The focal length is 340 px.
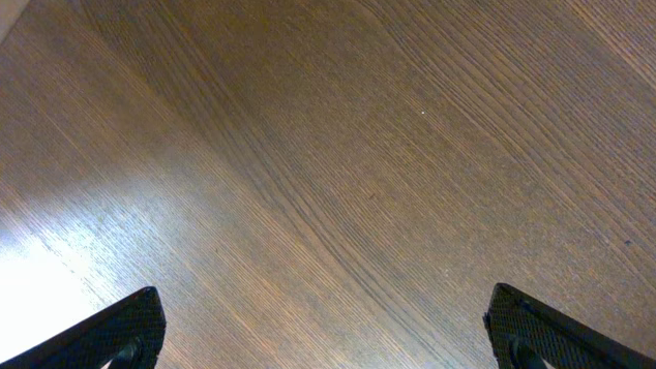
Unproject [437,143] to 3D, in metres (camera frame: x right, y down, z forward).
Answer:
(0.090, -0.034, 0.276)

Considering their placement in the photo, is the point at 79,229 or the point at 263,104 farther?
the point at 79,229

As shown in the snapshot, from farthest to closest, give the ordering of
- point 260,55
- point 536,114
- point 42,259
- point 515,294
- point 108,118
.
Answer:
point 42,259 → point 108,118 → point 260,55 → point 536,114 → point 515,294

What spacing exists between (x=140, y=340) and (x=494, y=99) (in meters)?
0.278

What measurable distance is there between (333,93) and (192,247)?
19.3 cm

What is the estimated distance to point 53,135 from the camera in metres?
0.331

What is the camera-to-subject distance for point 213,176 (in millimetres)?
308

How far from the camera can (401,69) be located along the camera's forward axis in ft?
0.905

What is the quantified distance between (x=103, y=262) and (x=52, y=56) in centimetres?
20.7

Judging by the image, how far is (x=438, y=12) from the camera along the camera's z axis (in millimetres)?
268

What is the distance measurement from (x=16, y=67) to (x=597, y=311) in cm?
57.3

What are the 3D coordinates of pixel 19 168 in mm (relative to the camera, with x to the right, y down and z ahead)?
(-315, -16, 340)

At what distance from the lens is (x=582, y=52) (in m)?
0.255

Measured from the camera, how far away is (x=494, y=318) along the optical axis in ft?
0.302

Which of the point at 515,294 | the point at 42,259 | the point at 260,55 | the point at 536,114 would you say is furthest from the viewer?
the point at 42,259

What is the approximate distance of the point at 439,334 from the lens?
288 mm

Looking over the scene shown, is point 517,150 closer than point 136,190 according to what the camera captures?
Yes

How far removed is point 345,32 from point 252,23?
0.267 ft

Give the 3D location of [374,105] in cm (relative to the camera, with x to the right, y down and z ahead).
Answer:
(3.8, -6.6, 28.1)

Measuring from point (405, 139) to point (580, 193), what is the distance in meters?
0.144

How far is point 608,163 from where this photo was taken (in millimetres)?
257

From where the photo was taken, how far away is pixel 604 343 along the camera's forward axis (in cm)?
6.2
